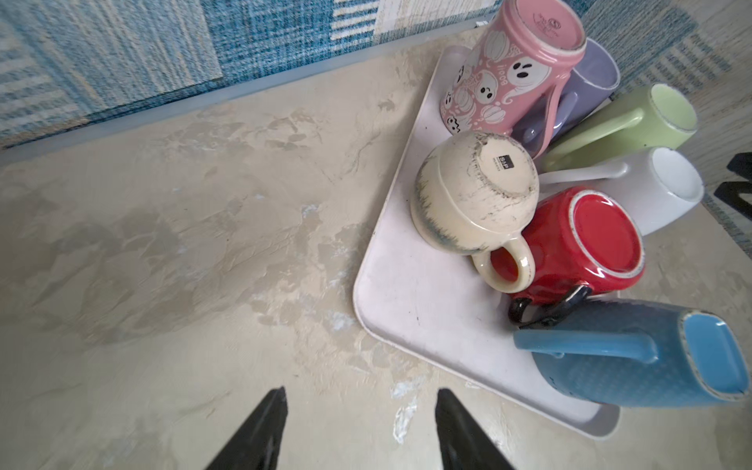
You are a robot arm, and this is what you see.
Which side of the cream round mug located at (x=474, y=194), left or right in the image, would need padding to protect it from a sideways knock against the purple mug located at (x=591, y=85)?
right
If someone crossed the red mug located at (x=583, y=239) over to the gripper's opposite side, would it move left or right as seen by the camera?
left
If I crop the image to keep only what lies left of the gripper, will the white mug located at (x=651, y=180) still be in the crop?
no
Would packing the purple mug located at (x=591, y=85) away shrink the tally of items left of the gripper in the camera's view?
no
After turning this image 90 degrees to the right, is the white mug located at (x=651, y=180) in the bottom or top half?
bottom
